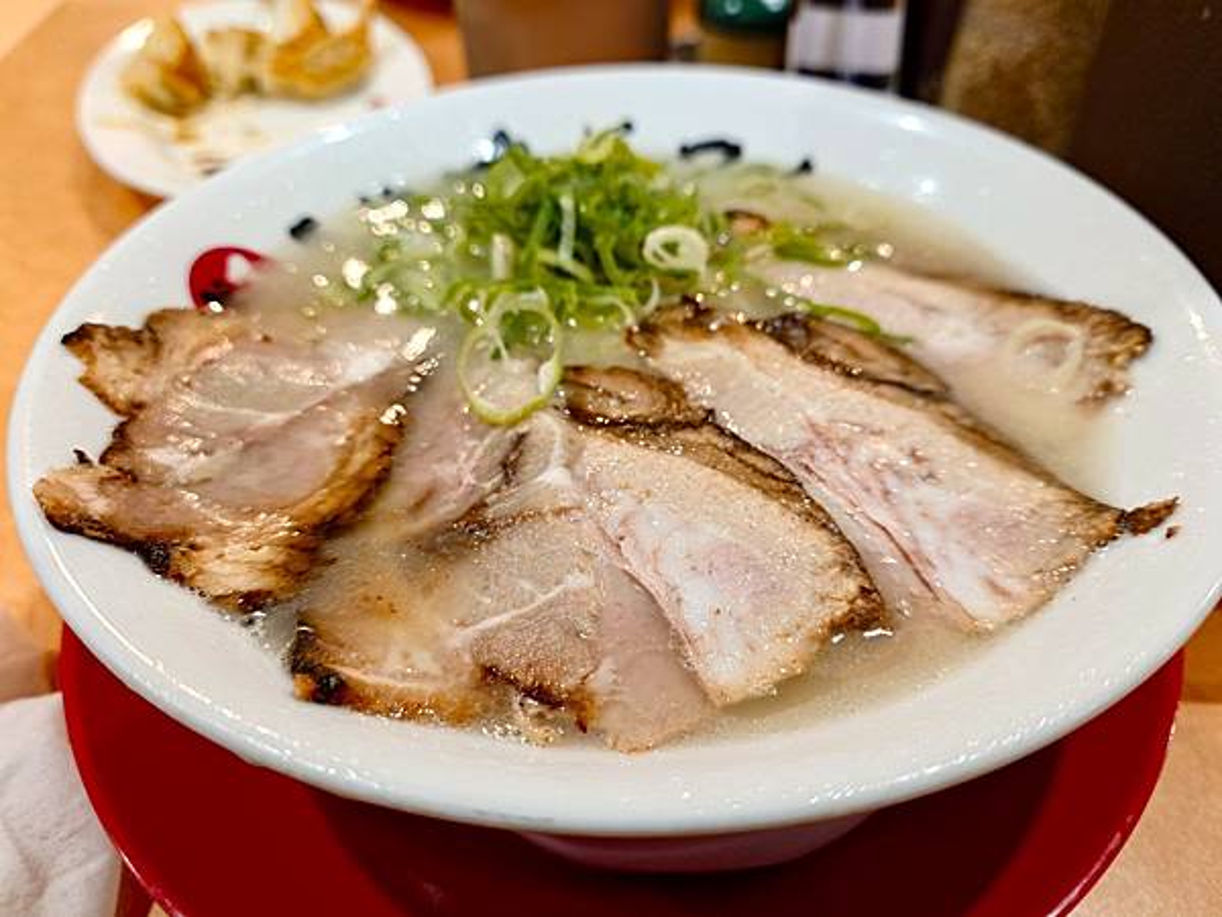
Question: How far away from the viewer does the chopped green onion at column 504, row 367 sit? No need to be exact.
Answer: The camera is 313mm from the chopped green onion at column 504, row 367.

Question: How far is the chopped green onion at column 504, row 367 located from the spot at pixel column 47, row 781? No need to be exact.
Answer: It's about 101mm.

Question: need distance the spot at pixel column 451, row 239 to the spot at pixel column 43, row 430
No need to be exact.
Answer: 96mm

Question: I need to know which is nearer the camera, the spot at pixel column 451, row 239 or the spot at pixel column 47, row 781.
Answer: It looks like the spot at pixel column 47, row 781 is nearer.

